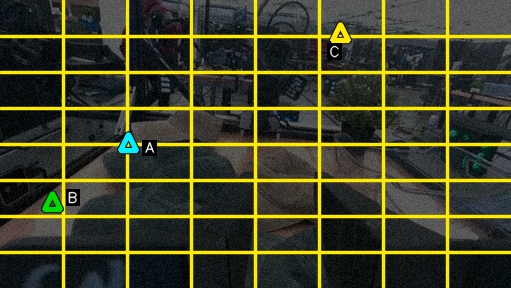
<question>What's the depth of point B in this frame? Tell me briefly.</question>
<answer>Maybe 382 mm.</answer>
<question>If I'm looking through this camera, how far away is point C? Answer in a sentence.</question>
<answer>Its depth is about 3869 mm.</answer>
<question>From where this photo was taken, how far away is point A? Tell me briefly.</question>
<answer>Around 627 mm.</answer>
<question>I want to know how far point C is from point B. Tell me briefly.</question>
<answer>Looks like 4210 mm.</answer>
